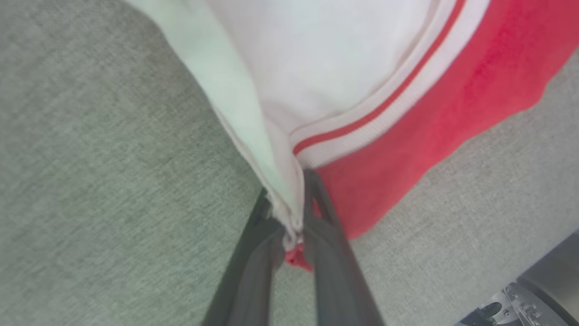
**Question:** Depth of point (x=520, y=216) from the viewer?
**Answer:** 13.0 centimetres

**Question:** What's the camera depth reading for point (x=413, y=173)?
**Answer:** 11.0 centimetres

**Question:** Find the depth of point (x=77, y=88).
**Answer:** 9.1 centimetres

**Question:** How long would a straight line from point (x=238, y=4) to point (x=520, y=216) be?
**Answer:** 15.1 centimetres

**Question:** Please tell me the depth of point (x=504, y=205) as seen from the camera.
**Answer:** 12.6 centimetres

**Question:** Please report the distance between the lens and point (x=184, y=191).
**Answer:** 10.3 centimetres

